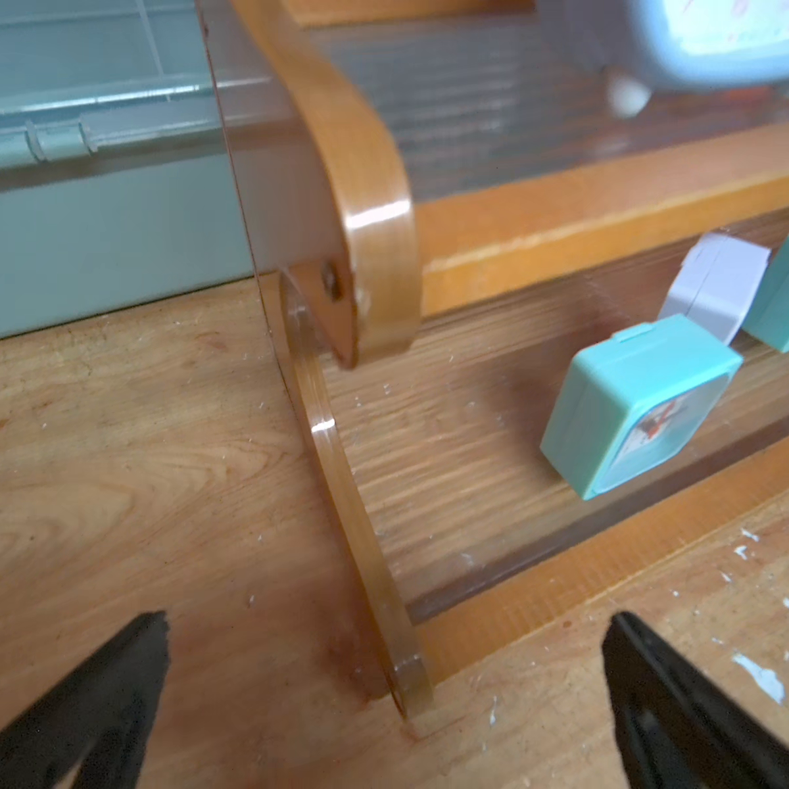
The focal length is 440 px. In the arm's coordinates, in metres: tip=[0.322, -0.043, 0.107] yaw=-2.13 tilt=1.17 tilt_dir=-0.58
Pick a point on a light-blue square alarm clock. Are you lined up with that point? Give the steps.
Light-blue square alarm clock: pixel (642, 387)
Where the gripper would land if lowered straight down: (372, 693)
Offset right in the picture ≈ 0.095 m
Offset up in the picture ≈ 0.077 m
Picture right, in the arm's axes = (cos(yaw), sin(yaw)) = (cos(-2.13), sin(-2.13)) = (-0.531, -0.848)
Picture up, in the arm's axes = (-sin(yaw), cos(yaw)) = (0.848, -0.531)
Move = offset right × picture right + offset up × picture up = 0.095 × (-0.531, -0.848) + 0.077 × (0.848, -0.531) = (0.015, -0.121) m
New position = tip + move = (0.322, -0.043) + (0.015, -0.121) = (0.337, -0.164) m
Length of the move = √(0.015² + (-0.121)²) = 0.122 m
Lined up (within 0.02 m)? 0.122 ≥ 0.02, so no
